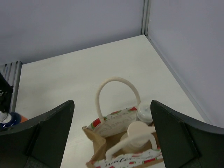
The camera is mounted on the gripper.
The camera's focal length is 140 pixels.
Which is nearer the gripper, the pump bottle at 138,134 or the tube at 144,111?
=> Pretty sure it's the pump bottle.
